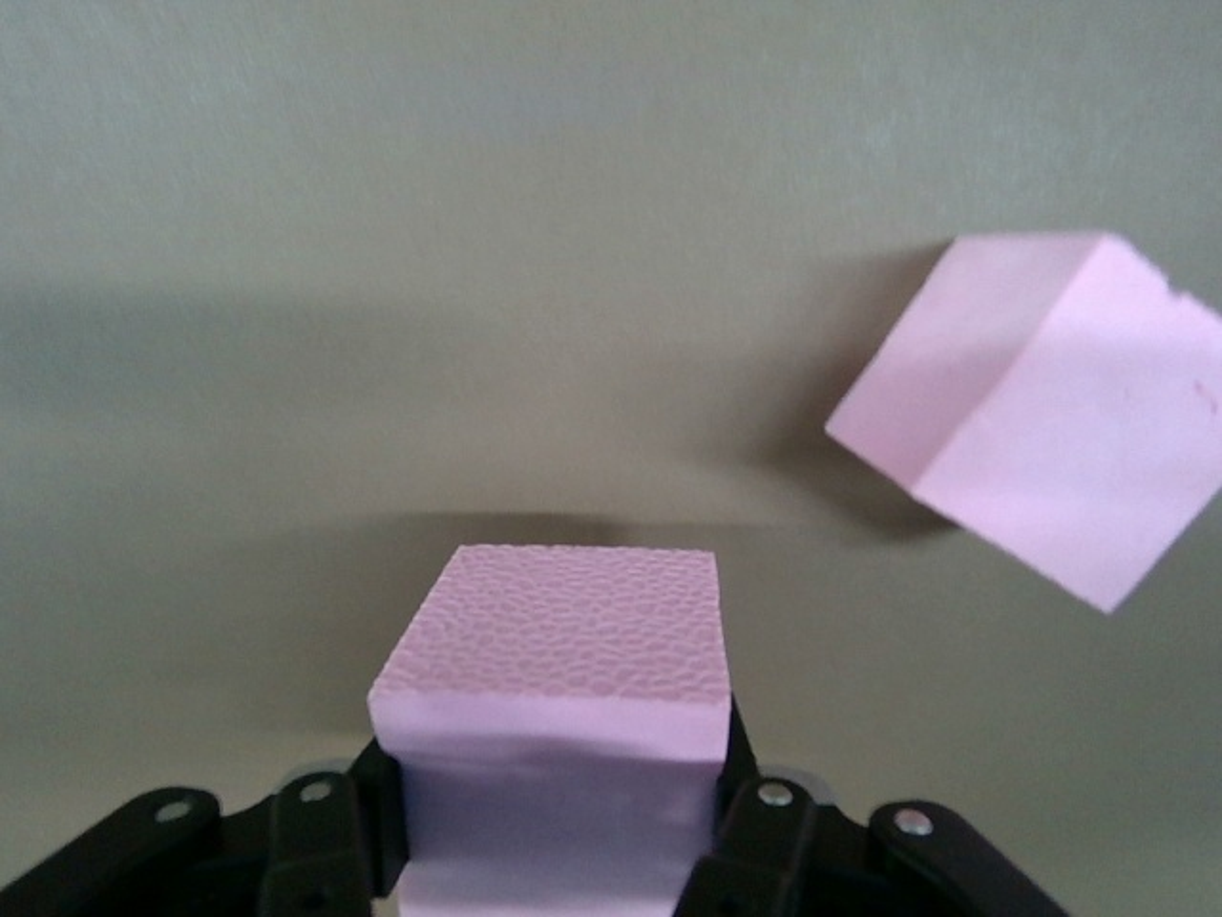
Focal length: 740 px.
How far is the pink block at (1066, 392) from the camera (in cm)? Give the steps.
Physical span: about 6.3 cm
Edges: (972, 528), (1154, 268)
Apparent span = sqrt((1154 - 972)^2 + (528 - 268)^2) = 317 px
Depth = focal length * physical span / apparent span = 740 * 6.3 / 317 = 14.7 cm
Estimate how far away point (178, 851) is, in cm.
9.9
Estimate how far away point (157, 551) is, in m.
0.21
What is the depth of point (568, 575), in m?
0.15
